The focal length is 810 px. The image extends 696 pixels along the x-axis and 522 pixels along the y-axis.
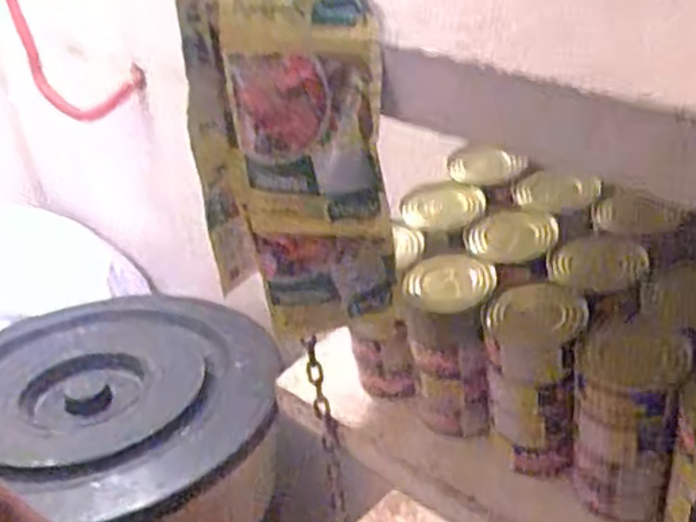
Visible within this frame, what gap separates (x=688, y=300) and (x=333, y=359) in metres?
0.28

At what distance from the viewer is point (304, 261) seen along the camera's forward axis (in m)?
0.50

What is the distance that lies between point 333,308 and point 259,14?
18.6 cm

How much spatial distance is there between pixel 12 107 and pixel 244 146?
1118 mm

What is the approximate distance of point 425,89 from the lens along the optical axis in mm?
406

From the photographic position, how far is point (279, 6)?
0.42 m

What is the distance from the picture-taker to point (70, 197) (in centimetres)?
146.9

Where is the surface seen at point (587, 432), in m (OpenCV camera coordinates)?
(0.144, 0.103, 0.477)

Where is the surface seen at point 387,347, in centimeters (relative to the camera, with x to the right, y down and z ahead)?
(2.9, 6.3, 58.9)

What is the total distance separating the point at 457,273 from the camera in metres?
0.55

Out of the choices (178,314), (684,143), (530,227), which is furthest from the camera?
(178,314)

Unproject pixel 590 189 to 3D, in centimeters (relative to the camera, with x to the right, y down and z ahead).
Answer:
(18.1, -5.3, 60.0)

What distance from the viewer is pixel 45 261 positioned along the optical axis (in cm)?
152.2

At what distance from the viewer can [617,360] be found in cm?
46.2

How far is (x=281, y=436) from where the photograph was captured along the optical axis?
3.579 ft

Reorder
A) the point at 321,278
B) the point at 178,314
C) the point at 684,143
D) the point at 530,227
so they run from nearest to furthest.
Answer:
the point at 684,143, the point at 321,278, the point at 530,227, the point at 178,314

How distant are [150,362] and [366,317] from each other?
0.63 meters

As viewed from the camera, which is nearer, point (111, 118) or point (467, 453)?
point (467, 453)

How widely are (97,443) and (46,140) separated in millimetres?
657

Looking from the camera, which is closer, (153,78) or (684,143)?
(684,143)

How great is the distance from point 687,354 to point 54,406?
0.82 metres

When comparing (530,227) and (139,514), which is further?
(139,514)

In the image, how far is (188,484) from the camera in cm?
88.9
